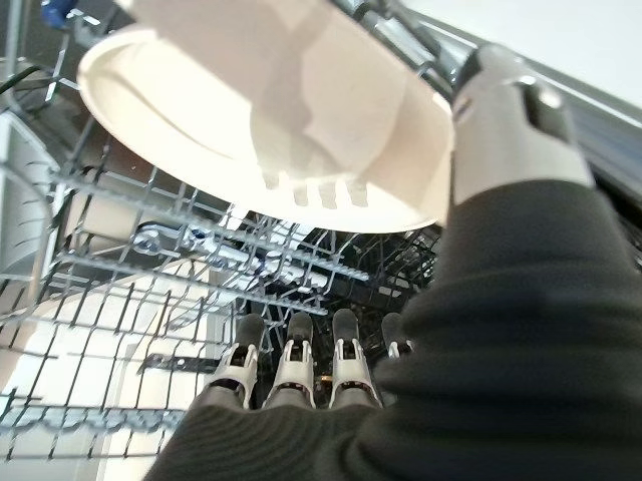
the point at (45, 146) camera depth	201 mm
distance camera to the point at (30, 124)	197 mm
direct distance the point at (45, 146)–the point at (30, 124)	15 mm
